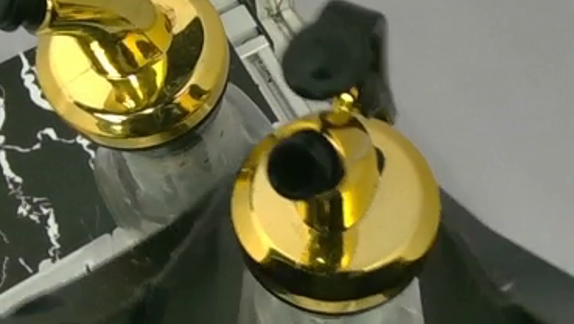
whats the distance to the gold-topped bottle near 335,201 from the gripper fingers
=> Something like 49 millimetres.
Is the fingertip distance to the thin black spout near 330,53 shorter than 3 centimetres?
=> no
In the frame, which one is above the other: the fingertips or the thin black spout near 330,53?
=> The thin black spout near 330,53 appears above the fingertips in the frame.
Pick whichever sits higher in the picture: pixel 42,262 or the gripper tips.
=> The gripper tips are higher in the picture.
